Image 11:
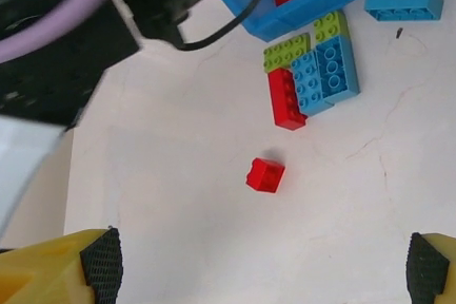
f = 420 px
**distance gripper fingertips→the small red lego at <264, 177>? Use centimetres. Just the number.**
34.9

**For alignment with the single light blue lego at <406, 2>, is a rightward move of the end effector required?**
Yes.

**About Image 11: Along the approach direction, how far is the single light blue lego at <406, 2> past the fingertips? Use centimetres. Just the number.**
30.5

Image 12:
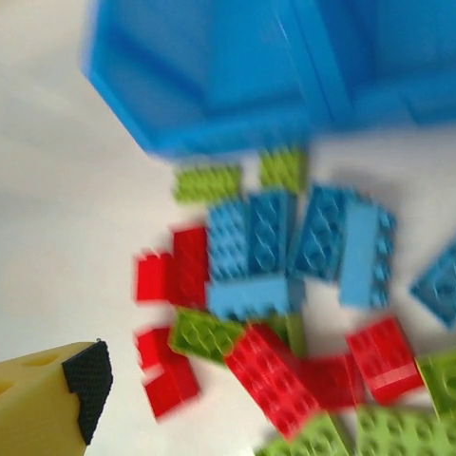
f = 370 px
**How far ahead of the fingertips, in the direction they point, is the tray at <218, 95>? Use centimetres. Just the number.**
27.8

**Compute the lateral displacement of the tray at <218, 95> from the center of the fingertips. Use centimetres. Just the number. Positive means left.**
6.0

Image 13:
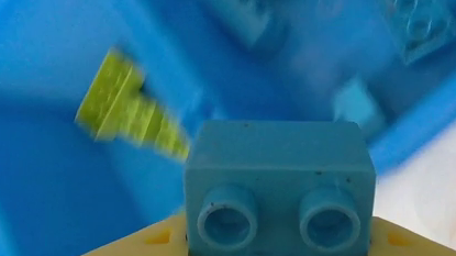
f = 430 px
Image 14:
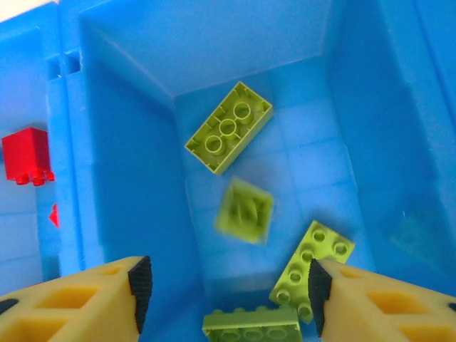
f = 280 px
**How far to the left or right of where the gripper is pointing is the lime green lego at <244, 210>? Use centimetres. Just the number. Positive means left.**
-1.0

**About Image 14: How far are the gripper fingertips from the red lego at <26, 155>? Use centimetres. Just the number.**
22.4

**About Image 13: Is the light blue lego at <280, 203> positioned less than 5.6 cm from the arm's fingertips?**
Yes.

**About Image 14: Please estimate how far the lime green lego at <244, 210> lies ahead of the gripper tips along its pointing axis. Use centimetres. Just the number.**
8.3

